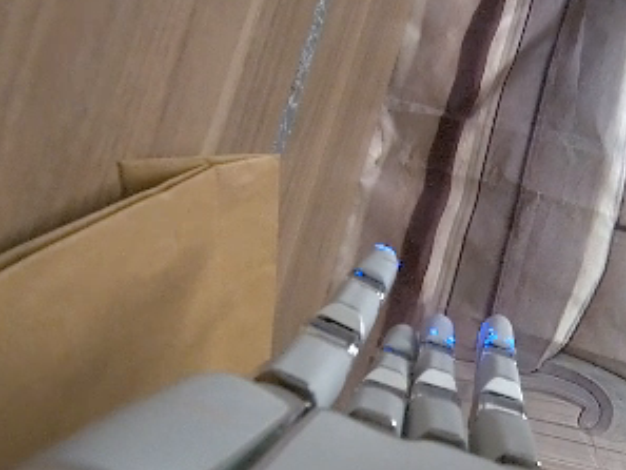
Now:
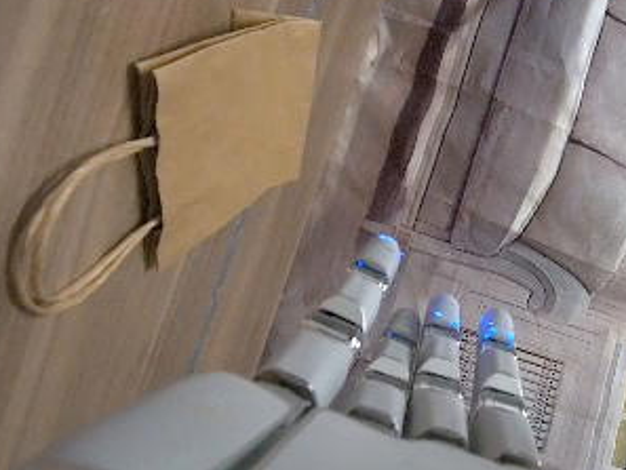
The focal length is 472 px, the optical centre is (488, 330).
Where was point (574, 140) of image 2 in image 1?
[622, 226]
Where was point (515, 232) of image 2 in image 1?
[559, 343]
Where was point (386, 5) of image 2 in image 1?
[390, 96]
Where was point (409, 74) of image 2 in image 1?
[421, 171]
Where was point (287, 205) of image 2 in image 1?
hidden
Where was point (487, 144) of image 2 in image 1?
[518, 242]
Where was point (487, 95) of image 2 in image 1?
[514, 186]
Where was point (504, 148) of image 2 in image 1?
[539, 245]
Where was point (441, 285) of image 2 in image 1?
hidden
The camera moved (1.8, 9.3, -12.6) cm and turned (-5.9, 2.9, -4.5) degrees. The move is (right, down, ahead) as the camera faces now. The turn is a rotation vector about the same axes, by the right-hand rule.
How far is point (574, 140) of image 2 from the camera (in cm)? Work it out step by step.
Match in image 1: (622, 226)
Lens distortion: small, but non-square pixels can throw off triangulation
Depth by eye: about 67.2 cm
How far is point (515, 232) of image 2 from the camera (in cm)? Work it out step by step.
Match in image 1: (559, 343)
Lens distortion: small, but non-square pixels can throw off triangulation
Depth by eye: about 68.3 cm
